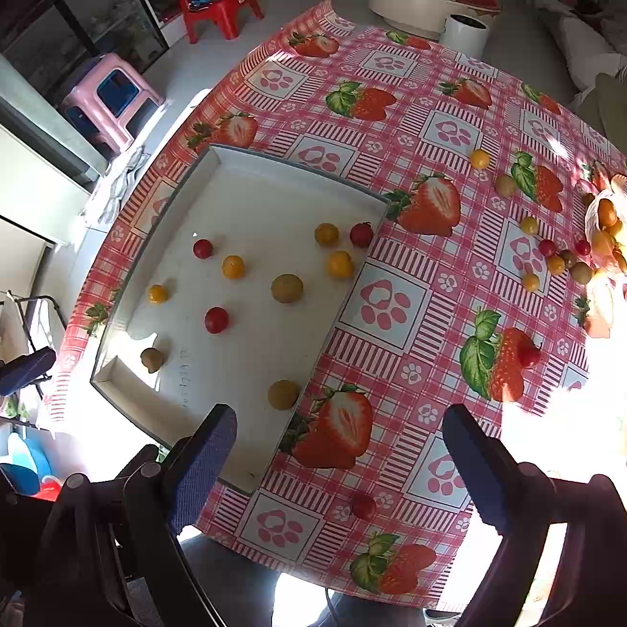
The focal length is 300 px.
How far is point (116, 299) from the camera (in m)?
0.232
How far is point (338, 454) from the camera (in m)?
0.250
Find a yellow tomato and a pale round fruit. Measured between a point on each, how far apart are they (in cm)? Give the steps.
Yellow tomato: pixel (231, 264), depth ≈ 24.6 cm
Pale round fruit: pixel (288, 286), depth ≈ 24.3 cm
Difference in the image plane ≈ 5.7 cm
Depth difference = 24.6 - 24.3 = 0.3 cm
Total distance = √(difference in the image plane² + depth difference²) = √(5.7² + 0.3²) = 5.7 cm
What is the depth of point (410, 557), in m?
0.234
